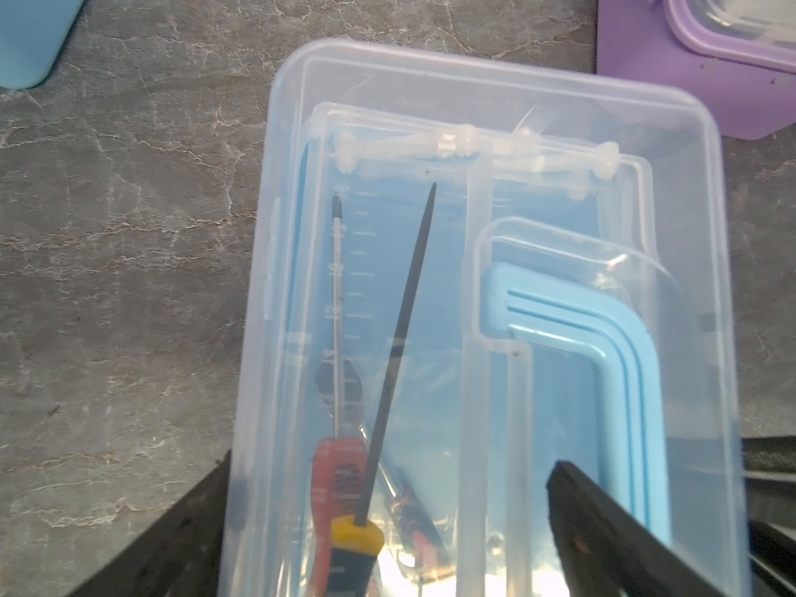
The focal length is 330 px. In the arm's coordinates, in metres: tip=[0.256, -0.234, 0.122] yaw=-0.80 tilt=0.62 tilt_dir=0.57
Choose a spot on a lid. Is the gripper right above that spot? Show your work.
Lid: pixel (775, 34)
Where the gripper would land: (358, 410)
Gap right in the picture ≈ 0.208 m
Gap up in the picture ≈ 0.184 m
Picture right, in the arm's axes = (cos(yaw), sin(yaw)) = (cos(-0.80), sin(-0.80)) = (0.697, -0.717)
Picture up, in the arm's axes = (-sin(yaw), cos(yaw)) = (0.717, 0.697)
Move = gap right · picture right + gap up · picture up = 0.208 · (0.697, -0.717) + 0.184 · (0.717, 0.697) = (0.277, -0.021) m
New position = tip + move = (0.256, -0.234) + (0.277, -0.021) = (0.533, -0.255) m
Distance to move = √(0.277² + (-0.021)²) = 0.278 m
Lined up (within 0.02 m)? 0.278 ≥ 0.02, so no
